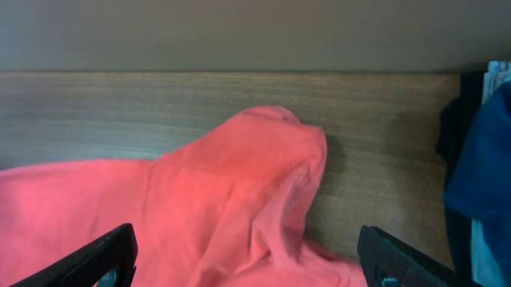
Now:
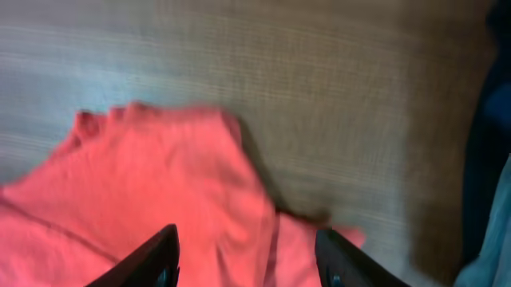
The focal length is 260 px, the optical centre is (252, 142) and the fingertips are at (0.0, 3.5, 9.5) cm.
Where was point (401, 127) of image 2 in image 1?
[399, 218]
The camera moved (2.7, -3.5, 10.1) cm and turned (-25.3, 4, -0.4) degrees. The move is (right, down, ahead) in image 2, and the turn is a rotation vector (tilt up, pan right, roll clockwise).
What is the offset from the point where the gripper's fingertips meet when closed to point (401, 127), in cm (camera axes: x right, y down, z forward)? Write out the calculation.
Same point in image 1: (399, 218)
Lens distortion: small
With the camera's turn undone = (399, 218) rotated by (25.3, -4, 0.4) degrees = (372, 101)
Parallax in x = 372 - 401 = -29 px
Pixels from centre = 372 - 252 = 120 px
Depth = (focal length · move right - pixels from centre · move ahead) / parallax = (260 · 2.7 - 120 · 10.1) / (-29) = (702 - 1212) / (-29) = -510 / (-29) = 17.6 cm
Right of the camera = (x - centre x) · depth / focal length = (401 - 252) · 17.6 / 260 = 10.1 cm
Down from the camera = (y - centre y) · depth / focal length = (127 - 142) · 17.6 / 260 = -1.0 cm
From the fingertips = (right, down, depth) - fingertips = (10.1, -1.0, 17.6) - (0.0, 3.5, 9.5) = (10.1, -4.5, 8.1) cm
Between the fingers? no
